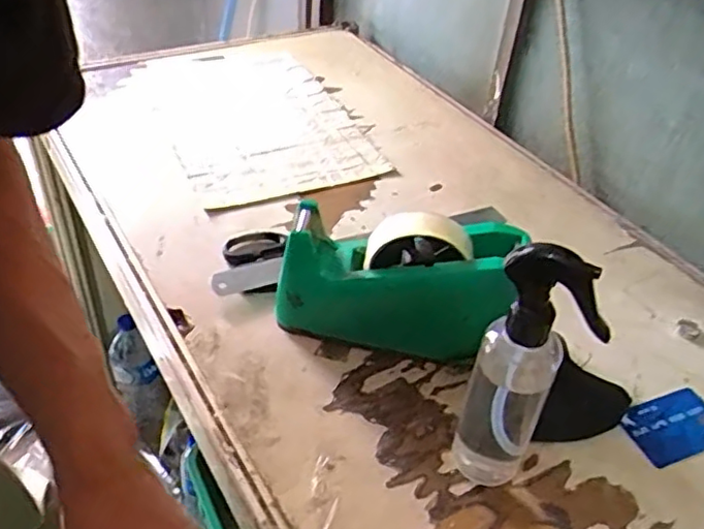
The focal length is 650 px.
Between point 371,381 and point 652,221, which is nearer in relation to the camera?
point 371,381

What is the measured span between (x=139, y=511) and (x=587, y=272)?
25.8 centimetres

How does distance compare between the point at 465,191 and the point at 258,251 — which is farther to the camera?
the point at 465,191

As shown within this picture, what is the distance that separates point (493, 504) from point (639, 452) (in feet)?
0.431

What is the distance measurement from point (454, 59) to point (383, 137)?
0.267 metres

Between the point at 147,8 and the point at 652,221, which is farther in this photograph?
the point at 147,8

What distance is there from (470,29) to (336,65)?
0.678 feet

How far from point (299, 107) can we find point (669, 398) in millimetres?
557

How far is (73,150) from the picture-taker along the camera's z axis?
738 millimetres

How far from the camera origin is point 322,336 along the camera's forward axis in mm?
553

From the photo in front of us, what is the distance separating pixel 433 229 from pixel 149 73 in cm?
58.1

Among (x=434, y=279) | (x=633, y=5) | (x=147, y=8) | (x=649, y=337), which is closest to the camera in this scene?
(x=434, y=279)

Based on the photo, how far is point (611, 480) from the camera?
475 mm

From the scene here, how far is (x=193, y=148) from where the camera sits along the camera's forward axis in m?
0.749

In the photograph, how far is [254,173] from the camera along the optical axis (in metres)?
0.728

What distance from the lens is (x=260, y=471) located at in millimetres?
460

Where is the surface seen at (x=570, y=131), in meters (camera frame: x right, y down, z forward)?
(0.284, -0.173, 0.848)

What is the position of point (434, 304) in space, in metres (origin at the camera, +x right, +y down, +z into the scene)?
(0.064, 0.031, 0.508)

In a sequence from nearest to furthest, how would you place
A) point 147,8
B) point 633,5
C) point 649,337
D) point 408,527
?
point 408,527, point 649,337, point 633,5, point 147,8

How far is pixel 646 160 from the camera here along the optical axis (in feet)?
2.400

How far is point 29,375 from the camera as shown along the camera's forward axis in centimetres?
33.2

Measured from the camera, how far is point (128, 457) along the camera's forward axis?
0.327 metres

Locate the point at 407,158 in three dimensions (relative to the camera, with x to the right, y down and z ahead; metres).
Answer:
(0.066, -0.127, 0.779)
